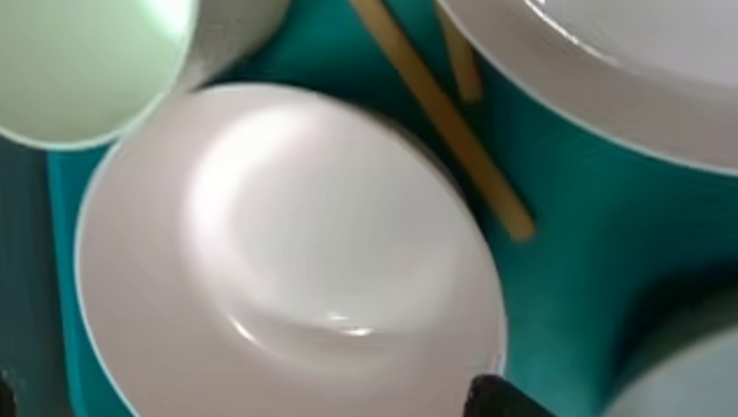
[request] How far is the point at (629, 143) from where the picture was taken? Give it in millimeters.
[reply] 187 millimeters.
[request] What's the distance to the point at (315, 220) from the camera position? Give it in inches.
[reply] Looks like 9.2 inches.
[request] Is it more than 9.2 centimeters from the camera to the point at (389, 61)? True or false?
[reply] True
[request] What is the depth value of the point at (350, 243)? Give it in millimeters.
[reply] It's about 234 millimeters away.
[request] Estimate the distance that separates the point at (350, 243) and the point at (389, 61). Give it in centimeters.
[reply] That's roughly 5.6 centimeters.
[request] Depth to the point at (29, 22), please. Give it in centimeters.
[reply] Its depth is about 17.6 centimeters.
